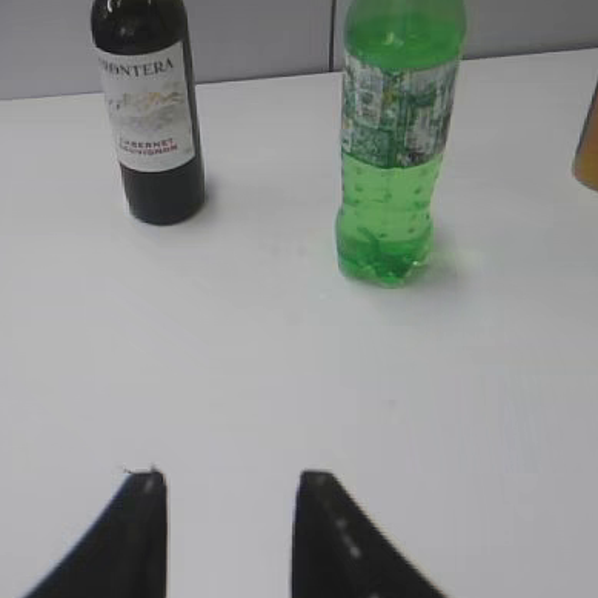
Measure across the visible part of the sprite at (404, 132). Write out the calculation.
Real size ≈ 5.7 cm
Opposite edges: (342, 129), (448, 135)
Size in pixels = √((448 - 342)² + (135 - 129)²) = 106 px
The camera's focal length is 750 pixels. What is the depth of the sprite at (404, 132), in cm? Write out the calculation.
Depth = focal length × real size / size in pixels = 750 × 5.7 / 106 = 40.3 cm
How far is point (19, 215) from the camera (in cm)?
57.0
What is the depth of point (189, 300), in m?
0.498
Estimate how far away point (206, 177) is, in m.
0.591
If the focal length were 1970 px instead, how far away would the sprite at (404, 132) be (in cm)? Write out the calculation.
Depth = focal length × real size / size in pixels = 1970 × 5.7 / 106 = 105.9 cm
